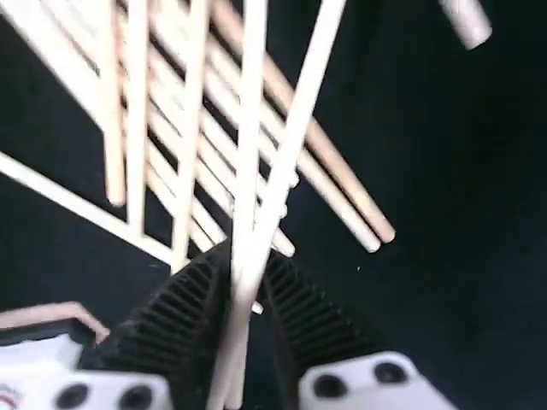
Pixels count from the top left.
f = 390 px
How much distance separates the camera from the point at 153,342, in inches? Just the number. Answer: 3.5
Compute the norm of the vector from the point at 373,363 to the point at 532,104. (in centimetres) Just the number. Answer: 12.2
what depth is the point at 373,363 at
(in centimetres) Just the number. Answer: 7.7
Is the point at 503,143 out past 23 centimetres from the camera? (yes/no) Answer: No.
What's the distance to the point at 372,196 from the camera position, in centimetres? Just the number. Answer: 15.4
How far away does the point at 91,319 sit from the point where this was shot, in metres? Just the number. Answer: 0.168
